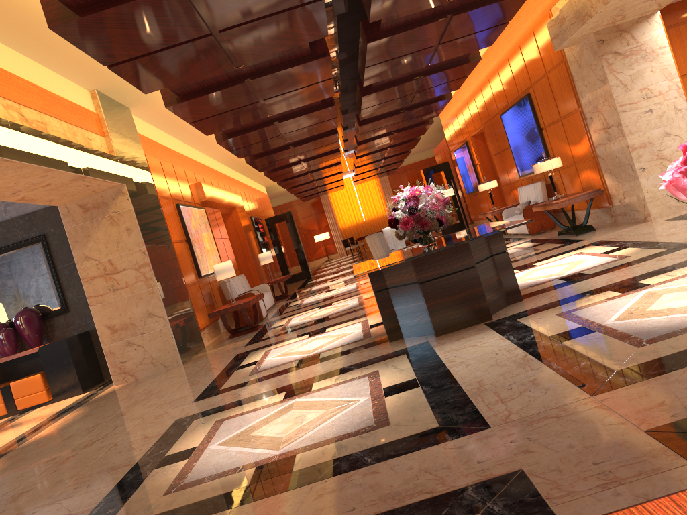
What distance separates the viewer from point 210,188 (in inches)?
543

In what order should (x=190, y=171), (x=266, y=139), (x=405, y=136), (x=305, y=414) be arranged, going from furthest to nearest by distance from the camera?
(x=405, y=136)
(x=190, y=171)
(x=266, y=139)
(x=305, y=414)

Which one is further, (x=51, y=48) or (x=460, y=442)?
(x=51, y=48)

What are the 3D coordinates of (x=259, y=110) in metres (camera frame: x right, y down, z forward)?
(-1.28, -1.87, 9.03)

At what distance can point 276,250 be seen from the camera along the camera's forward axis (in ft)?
69.9

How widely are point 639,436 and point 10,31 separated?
6733 millimetres

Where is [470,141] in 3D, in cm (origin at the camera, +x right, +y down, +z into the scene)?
(354, -256, 1657)

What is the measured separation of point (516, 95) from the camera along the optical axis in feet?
38.7

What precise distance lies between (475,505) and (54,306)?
9054mm

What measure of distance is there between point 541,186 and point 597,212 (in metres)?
1.56

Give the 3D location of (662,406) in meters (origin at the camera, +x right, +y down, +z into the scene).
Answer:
(1.35, 0.73, 2.51)

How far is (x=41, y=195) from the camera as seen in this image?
298 inches

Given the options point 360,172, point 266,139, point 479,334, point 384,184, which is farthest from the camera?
point 384,184

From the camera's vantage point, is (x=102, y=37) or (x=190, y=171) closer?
(x=102, y=37)

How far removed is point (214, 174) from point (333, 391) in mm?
12070

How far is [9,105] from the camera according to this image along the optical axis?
614cm

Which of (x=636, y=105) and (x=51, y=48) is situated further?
(x=636, y=105)

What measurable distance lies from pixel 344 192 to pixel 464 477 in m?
30.5

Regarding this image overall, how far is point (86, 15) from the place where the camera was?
14.9ft

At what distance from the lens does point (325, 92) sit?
9186 millimetres

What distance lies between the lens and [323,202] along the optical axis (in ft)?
107

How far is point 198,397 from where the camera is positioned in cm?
582

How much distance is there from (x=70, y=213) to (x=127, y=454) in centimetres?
507
